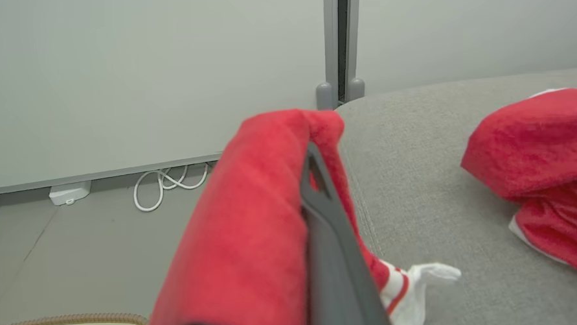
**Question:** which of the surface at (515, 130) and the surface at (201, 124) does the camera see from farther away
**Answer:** surface at (201, 124)

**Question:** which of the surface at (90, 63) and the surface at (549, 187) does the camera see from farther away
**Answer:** surface at (90, 63)

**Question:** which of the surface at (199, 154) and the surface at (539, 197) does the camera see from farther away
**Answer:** surface at (199, 154)

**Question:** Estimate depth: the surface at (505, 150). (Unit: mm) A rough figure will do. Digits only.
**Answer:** 227

